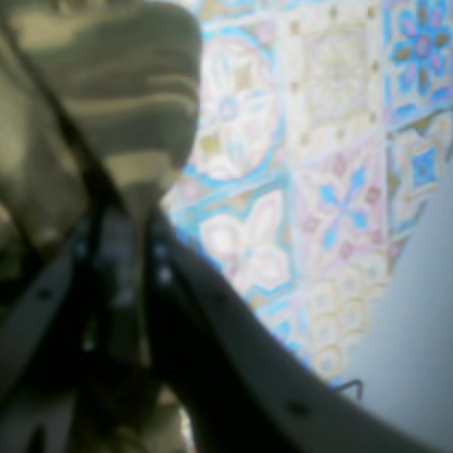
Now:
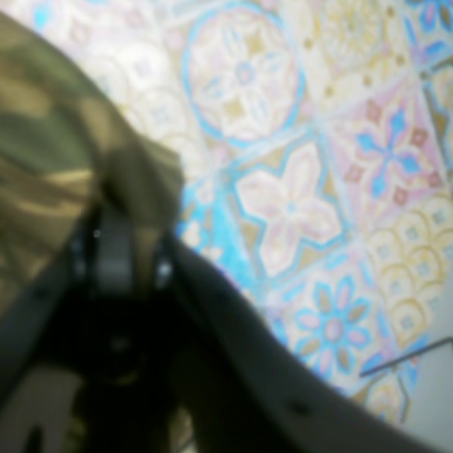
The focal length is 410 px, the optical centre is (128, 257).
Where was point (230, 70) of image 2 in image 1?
[214, 103]
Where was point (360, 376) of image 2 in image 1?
hidden
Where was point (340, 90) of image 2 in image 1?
[314, 140]
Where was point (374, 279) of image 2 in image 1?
[308, 325]
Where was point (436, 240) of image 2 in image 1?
[367, 292]
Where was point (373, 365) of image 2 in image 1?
hidden
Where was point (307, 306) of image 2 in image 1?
hidden
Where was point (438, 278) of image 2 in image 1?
[360, 327]
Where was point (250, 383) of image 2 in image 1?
on the gripper
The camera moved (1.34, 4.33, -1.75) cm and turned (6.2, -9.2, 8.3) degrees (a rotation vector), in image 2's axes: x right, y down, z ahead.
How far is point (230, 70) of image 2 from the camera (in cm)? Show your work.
Same point in image 1: (214, 103)
Lens distortion: small
Corrected for the turn = (214, 103) rotated by (-6.2, 9.2, -8.3) degrees = (260, 131)
Shift in y = 131 − 70 = 61 px
Pixels from centre = 131 − 257 = -126 px
Depth = (focal length × move down − pixels from centre × move ahead) / shift = (410 × 4.33 − (-126) × (-1.75)) / 61 = (1775.3 − 220.5) / 61 = 1554.8 / 61 = 25.5 cm
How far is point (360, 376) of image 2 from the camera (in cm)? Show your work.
Same point in image 1: hidden, so can't triangulate
Depth ≈ 28.6 cm
